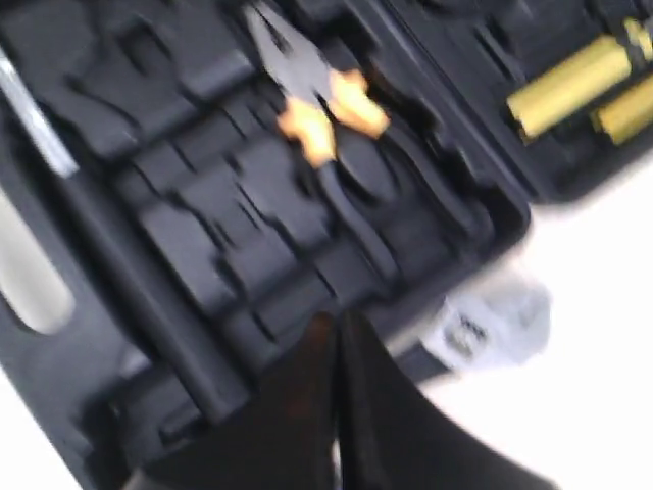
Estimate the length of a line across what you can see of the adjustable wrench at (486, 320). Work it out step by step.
Physical span ≈ 3.7 cm
Opposite edges: (473, 290), (505, 365)
Span in pixels = √((505 - 473)² + (365 - 290)²) = 82 px
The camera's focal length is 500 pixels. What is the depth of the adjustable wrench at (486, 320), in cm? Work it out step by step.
Depth = focal length × physical span / span in pixels = 500 × 3.7 / 82 = 22.6 cm
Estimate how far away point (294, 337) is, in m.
0.220
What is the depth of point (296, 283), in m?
0.219
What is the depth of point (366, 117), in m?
0.229
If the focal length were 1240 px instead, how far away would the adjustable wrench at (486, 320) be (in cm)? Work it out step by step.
Depth = focal length × physical span / span in pixels = 1240 × 3.7 / 82 = 56.0 cm
